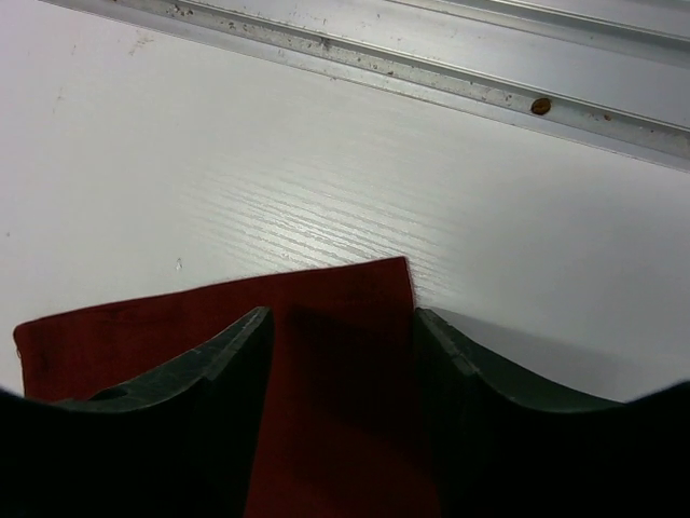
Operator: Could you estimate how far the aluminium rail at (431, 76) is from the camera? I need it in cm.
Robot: 16 cm
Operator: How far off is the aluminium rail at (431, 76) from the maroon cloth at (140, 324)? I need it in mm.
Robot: 157 mm
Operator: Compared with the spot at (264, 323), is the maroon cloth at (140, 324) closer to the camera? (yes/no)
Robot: No
